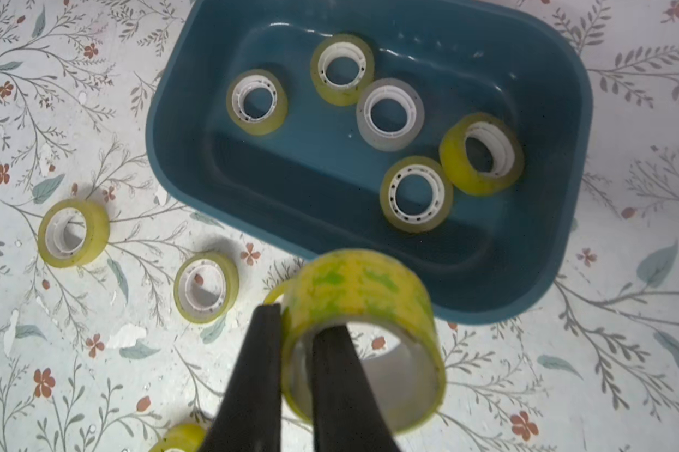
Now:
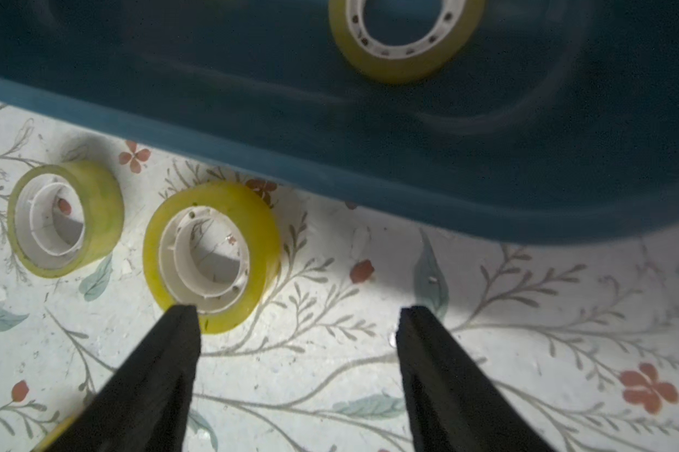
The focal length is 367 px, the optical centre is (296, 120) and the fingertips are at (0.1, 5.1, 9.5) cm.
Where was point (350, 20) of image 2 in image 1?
[389, 199]
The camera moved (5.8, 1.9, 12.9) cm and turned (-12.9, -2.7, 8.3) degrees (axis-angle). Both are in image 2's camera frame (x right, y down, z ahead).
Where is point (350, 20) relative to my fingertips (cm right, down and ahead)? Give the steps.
In image 1: (389, 199)
Lens distortion: small, but non-square pixels can throw off triangulation
Estimated depth ≈ 11.7 cm
Right of the camera ≈ 1.7 cm
Down from the camera ≈ -3.0 cm
From the fingertips = (right, down, depth) − fingertips = (1.7, -3.0, 11.7) − (0.1, 5.1, 9.5) = (1.6, -8.1, 2.2) cm
Would closing now pinch that exact spot? no
